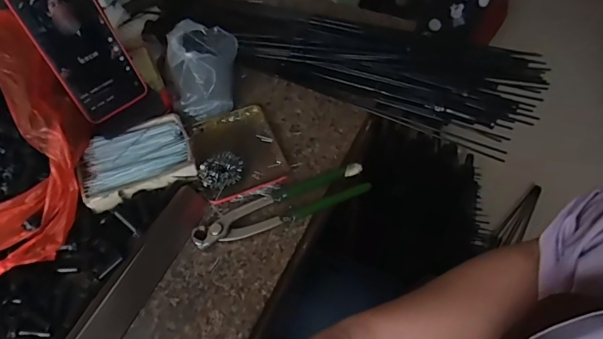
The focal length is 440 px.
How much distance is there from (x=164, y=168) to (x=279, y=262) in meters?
0.17

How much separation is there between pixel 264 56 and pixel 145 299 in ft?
1.13

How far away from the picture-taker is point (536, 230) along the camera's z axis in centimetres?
133.7

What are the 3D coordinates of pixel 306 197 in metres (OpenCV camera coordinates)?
(0.005, 0.031, 0.496)

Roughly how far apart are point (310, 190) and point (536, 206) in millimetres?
1094

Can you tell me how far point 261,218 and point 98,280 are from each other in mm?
178

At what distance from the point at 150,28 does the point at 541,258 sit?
0.59 meters

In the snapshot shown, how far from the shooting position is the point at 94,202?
462mm

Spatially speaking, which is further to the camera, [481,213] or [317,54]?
[481,213]

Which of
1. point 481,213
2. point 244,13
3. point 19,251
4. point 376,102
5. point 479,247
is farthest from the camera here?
point 481,213

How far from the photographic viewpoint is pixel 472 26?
1374 mm

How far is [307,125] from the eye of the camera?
557 mm

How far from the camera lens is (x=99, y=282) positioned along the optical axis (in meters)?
0.43

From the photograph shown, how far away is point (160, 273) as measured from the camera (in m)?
0.45

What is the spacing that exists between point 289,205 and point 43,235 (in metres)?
0.26

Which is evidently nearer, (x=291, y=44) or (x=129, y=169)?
(x=129, y=169)

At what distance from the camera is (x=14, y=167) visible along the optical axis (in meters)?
0.44

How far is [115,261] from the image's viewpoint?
447 millimetres

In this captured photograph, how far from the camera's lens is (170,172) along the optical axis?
486mm

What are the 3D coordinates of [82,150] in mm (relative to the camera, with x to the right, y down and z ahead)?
(-249, -22, 483)

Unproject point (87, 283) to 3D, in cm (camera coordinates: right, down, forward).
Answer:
(-22.0, 11.7, 44.3)

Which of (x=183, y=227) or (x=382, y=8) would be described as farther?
(x=382, y=8)

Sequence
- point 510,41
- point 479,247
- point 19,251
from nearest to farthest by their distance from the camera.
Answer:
point 19,251, point 479,247, point 510,41
